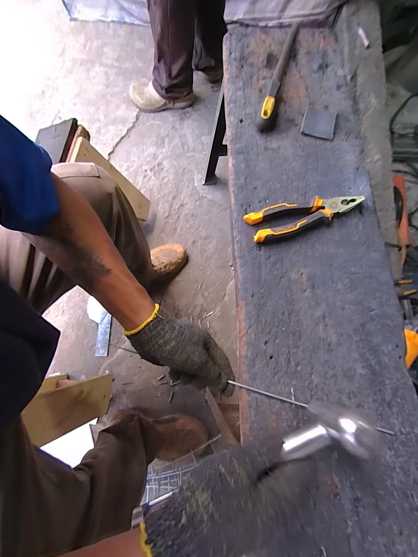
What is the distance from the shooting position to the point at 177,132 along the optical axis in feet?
3.053

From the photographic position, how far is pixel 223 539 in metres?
0.188

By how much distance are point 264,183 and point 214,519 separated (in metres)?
0.436

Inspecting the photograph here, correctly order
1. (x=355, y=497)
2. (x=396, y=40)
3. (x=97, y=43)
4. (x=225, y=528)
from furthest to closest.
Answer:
(x=396, y=40), (x=97, y=43), (x=355, y=497), (x=225, y=528)

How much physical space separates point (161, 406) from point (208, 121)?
1.086 metres

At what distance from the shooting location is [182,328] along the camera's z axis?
0.302m

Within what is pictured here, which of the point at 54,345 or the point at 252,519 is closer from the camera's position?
the point at 252,519

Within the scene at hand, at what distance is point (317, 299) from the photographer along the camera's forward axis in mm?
356

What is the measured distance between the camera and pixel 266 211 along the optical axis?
0.373 metres

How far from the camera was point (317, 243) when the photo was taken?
37.9 cm

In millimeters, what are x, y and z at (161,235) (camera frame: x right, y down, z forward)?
(-174, -156, 834)

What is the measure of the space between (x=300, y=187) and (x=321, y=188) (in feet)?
0.117

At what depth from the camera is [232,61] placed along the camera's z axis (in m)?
0.484

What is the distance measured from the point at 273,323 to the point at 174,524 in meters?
0.244

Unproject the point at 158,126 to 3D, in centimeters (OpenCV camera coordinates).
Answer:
(-21.0, -63.2, 95.4)

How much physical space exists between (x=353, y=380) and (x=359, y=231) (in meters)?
0.234

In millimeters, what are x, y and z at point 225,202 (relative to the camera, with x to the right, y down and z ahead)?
(62, -279, 844)

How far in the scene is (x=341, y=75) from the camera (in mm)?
469

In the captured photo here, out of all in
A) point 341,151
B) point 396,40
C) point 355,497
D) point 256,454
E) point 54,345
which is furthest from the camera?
point 396,40

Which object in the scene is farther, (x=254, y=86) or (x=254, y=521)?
(x=254, y=86)

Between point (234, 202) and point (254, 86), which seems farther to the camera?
point (254, 86)

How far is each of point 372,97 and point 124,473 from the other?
1335 mm

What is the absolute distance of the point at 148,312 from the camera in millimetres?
290
